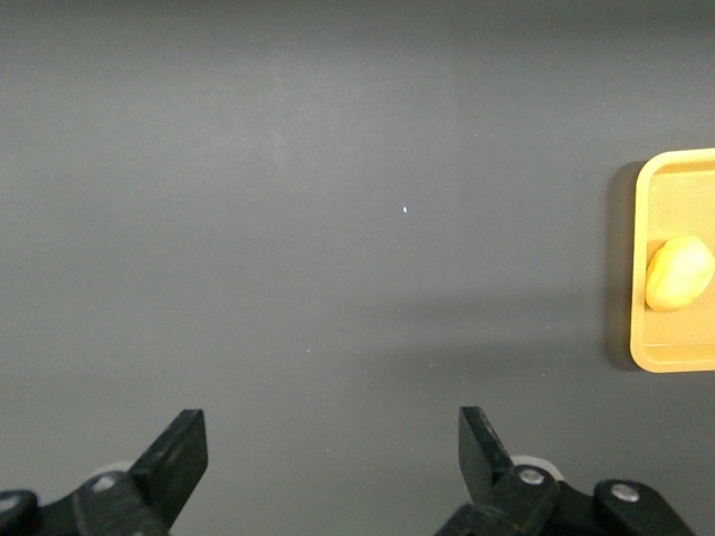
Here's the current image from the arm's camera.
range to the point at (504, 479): 0.108 meters
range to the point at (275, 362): 0.566 meters
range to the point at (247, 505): 0.601 meters
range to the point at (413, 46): 0.498 meters
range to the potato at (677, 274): 0.489 meters
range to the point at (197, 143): 0.524 meters
